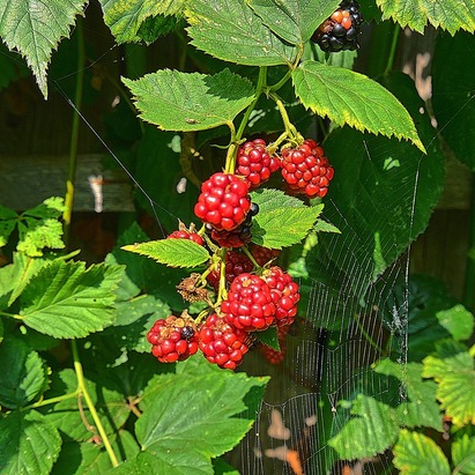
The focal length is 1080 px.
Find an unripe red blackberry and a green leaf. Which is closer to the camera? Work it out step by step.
Unripe red blackberry: pixel (249, 303), depth ≈ 33.8 cm
Green leaf: pixel (381, 190), depth ≈ 42.8 cm
Depths: 33.8 < 42.8
Closer to the camera: unripe red blackberry
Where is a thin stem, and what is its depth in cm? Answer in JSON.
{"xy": [74, 132], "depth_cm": 47.9}
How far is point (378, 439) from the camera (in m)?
0.51
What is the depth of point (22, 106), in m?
0.55
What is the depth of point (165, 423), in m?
0.44
